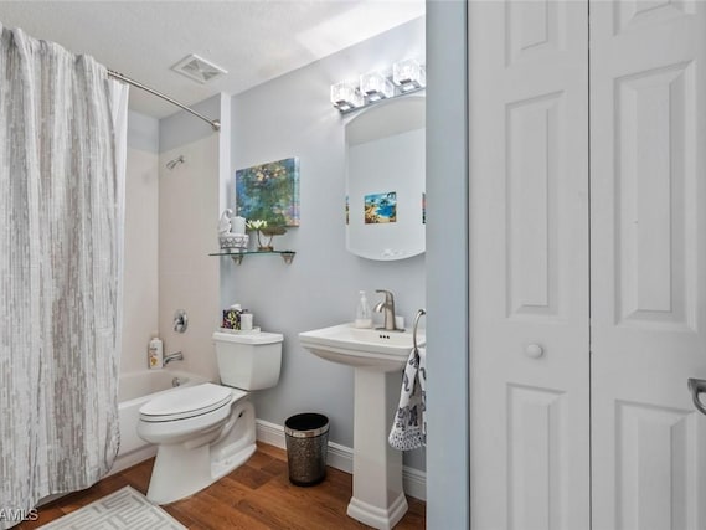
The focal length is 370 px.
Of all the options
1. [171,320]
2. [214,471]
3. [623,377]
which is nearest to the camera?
[623,377]

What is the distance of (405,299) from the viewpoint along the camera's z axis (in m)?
1.88

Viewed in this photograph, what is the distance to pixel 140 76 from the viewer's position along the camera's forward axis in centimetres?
236

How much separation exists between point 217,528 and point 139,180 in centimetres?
245

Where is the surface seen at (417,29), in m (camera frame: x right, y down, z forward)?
(0.32, -1.18, 1.85)

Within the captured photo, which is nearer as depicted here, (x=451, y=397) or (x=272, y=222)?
(x=451, y=397)

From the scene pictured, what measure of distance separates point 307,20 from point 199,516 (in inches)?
95.7

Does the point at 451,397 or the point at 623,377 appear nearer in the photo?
the point at 623,377

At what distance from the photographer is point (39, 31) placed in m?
1.92

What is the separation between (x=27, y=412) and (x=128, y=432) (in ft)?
2.11

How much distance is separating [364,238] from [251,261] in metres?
0.91

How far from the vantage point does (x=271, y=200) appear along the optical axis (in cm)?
236

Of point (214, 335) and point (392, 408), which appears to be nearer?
point (392, 408)

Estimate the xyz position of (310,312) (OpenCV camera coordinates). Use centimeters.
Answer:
(-25, 28, 221)

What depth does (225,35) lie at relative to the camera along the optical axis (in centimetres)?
198

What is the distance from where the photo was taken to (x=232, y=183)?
8.54 ft

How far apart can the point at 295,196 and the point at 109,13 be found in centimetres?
126

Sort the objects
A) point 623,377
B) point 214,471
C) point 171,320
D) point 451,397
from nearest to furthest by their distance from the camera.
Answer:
point 623,377 < point 451,397 < point 214,471 < point 171,320

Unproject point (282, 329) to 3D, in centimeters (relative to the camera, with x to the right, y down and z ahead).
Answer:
(-45, 41, 234)

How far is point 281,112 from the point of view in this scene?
7.79 ft

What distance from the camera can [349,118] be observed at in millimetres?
2099

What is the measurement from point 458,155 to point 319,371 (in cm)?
157

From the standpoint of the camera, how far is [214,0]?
173cm
